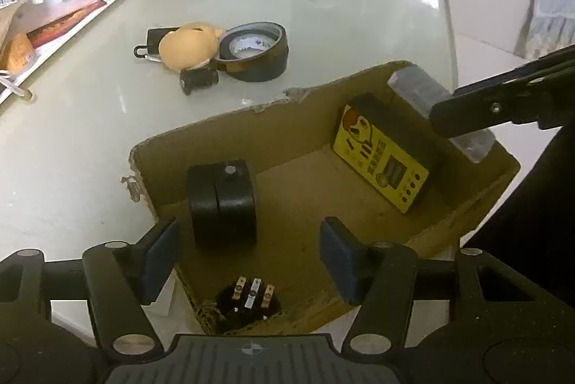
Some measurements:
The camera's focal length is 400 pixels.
Quick one: is the tape roll at (220, 192) under 6 cm wide?
A. No B. Yes
B
which one closer to camera, the tape roll at (220, 192) or the cardboard box at (303, 184)?
A. the tape roll B. the cardboard box
A
If you stretched a string from the tape roll at (220, 192) straight to the cardboard box at (303, 184), how long would it be?
A. 9.5 cm B. 27.1 cm C. 16.1 cm
A
